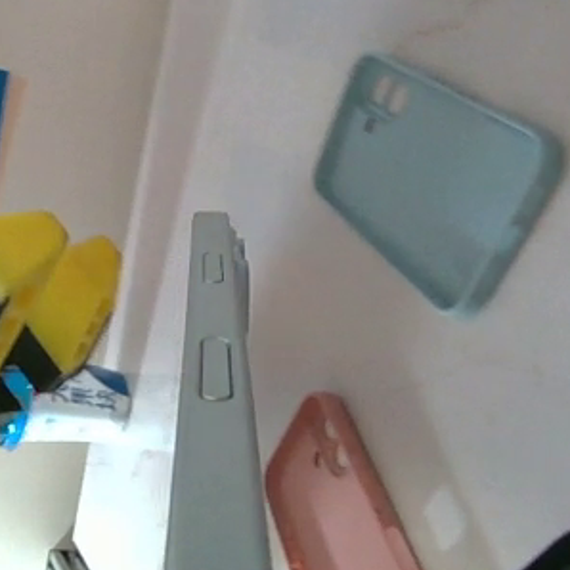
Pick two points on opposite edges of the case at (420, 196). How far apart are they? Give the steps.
Real span ≈ 7.4 cm
Opposite edges: (389, 261), (469, 98)
Apparent span = √((469 - 389)² + (261 - 98)²) = 182 px
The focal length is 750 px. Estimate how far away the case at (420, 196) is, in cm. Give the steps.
Distance from the camera = focal length × real span / apparent span = 750 × 7.4 / 182 = 30.5 cm
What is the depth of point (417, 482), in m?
0.30
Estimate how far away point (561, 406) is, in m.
0.25
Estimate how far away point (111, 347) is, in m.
0.74
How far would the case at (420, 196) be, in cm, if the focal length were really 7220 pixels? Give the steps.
Distance from the camera = focal length × real span / apparent span = 7220 × 7.4 / 182 = 293.6 cm
